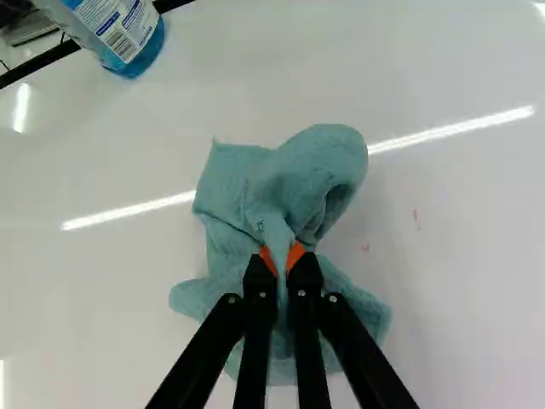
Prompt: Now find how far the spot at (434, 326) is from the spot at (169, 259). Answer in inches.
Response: 10.9

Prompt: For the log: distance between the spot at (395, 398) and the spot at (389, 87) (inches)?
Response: 11.2

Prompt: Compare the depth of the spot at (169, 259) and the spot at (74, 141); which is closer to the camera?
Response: spot at (169, 259)

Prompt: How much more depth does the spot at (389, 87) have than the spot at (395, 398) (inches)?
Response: 6.3

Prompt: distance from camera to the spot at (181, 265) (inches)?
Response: 9.0

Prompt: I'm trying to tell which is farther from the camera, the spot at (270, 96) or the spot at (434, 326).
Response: spot at (270, 96)

